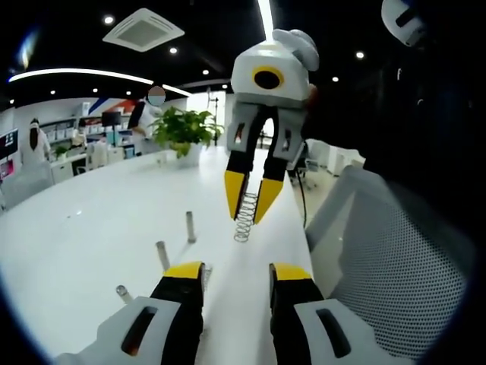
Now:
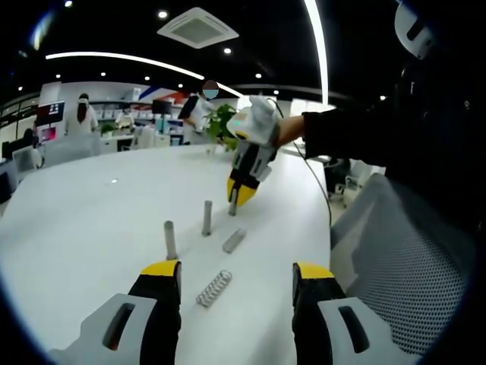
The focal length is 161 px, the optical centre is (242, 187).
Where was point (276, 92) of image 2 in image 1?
[224, 86]
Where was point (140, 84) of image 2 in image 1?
[88, 98]
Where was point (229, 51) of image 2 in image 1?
[175, 50]
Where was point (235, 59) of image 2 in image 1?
[181, 58]
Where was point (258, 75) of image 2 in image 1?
[205, 71]
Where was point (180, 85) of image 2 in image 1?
[128, 92]
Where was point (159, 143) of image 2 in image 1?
[112, 157]
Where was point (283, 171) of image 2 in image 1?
hidden
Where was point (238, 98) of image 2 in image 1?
[186, 98]
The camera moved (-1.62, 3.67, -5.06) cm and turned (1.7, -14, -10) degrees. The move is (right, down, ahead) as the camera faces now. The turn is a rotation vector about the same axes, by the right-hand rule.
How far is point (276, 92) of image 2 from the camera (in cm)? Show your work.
Same point in image 1: (224, 86)
Lens distortion: too large to triangulate
Depth by eye ≈ 434.0 cm
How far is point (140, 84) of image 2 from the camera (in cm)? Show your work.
Same point in image 1: (88, 98)
Lens distortion: too large to triangulate
Depth by eye ≈ 328.2 cm
